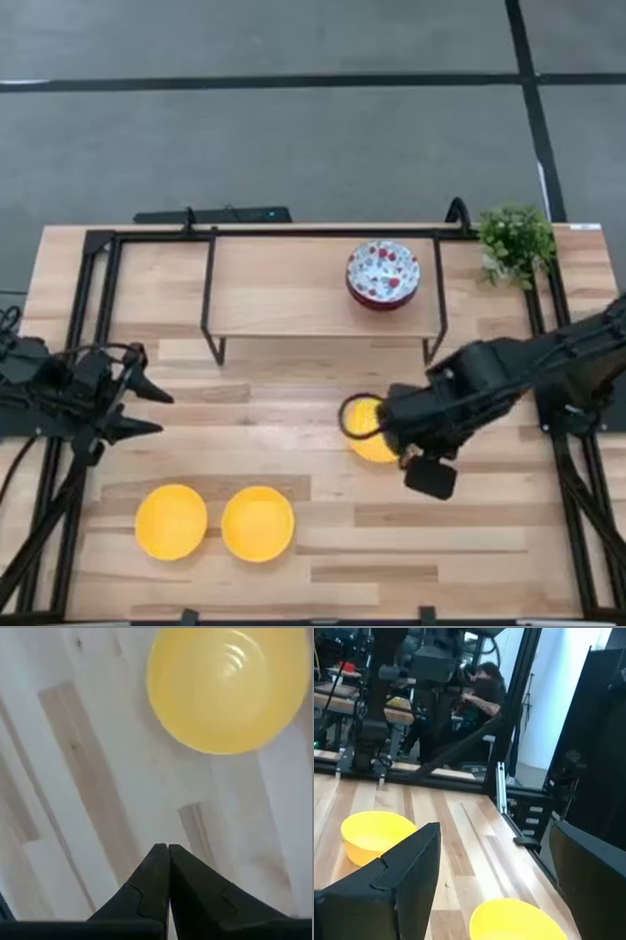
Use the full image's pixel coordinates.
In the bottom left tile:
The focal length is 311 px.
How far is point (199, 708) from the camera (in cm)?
27.7
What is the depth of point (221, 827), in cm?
31.8
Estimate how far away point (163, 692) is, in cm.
25.2
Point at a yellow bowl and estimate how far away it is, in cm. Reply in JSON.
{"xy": [229, 685], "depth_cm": 27.0}
